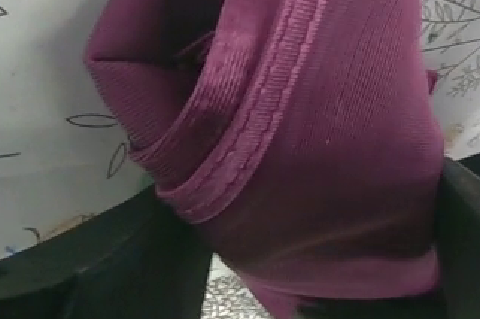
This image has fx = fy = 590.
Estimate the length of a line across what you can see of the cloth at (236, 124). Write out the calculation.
Real size ~ 5.7 cm
Endpoints: (129, 134), (429, 107)
Apparent size = sqrt((429 - 129)**2 + (134 - 107)**2) = 301 px
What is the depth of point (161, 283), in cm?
10.0
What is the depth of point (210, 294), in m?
0.193
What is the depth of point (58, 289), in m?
0.064
